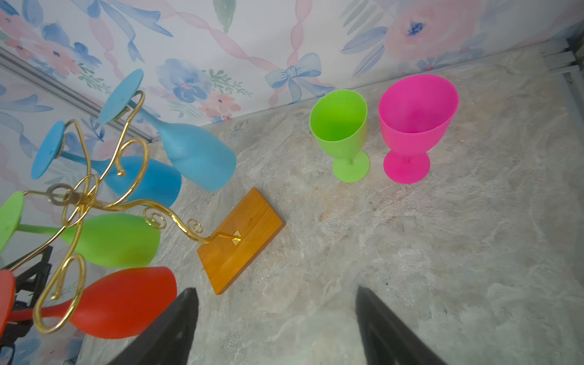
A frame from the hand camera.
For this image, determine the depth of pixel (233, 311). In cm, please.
44.2 cm
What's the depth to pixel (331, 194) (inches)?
17.1 in
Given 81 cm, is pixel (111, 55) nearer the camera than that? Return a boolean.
true
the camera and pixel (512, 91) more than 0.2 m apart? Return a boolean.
true
